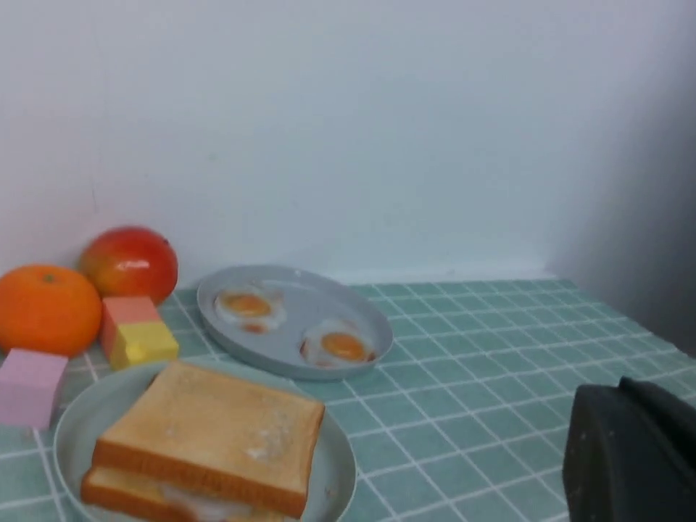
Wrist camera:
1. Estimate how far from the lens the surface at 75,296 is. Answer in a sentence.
In camera coordinates, the surface at 75,296 has a depth of 48.0 centimetres.
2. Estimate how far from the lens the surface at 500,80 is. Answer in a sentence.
In camera coordinates, the surface at 500,80 has a depth of 74.1 centimetres.
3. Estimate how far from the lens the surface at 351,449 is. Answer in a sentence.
In camera coordinates, the surface at 351,449 has a depth of 46.4 centimetres.
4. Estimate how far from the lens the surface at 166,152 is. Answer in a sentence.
In camera coordinates, the surface at 166,152 has a depth of 57.3 centimetres.
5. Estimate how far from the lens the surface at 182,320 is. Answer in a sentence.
In camera coordinates, the surface at 182,320 has a depth of 59.3 centimetres.
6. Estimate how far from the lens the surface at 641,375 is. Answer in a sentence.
In camera coordinates, the surface at 641,375 has a depth of 80.4 centimetres.
